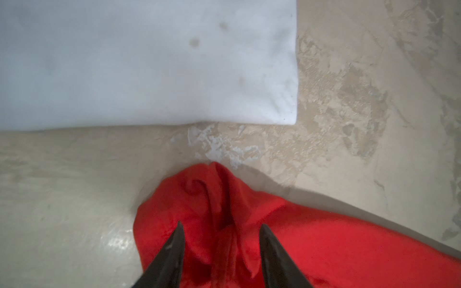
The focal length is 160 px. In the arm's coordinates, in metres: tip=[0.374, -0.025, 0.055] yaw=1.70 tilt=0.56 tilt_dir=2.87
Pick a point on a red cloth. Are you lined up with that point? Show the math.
Red cloth: pixel (346, 252)
Spot straight below the gripper: (211, 212)
Error right in the picture ~ 0.135 m
Error up in the picture ~ -0.051 m
Picture right, in the arm's axes = (cos(yaw), sin(yaw)) = (cos(1.70), sin(1.70)) = (-0.129, 0.992)
Picture up, in the arm's axes = (-sin(yaw), cos(yaw)) = (-0.992, -0.129)
Move = error right * picture right + error up * picture up = 0.135 * (-0.129, 0.992) + (-0.051) * (-0.992, -0.129) = (0.033, 0.140) m
Target = tip + move = (0.374, -0.025) + (0.033, 0.140) = (0.407, 0.115) m
Length of the move = sqrt(0.033**2 + 0.140**2) = 0.144 m
Lined up (within 0.02 m)? 0.144 >= 0.02, so no
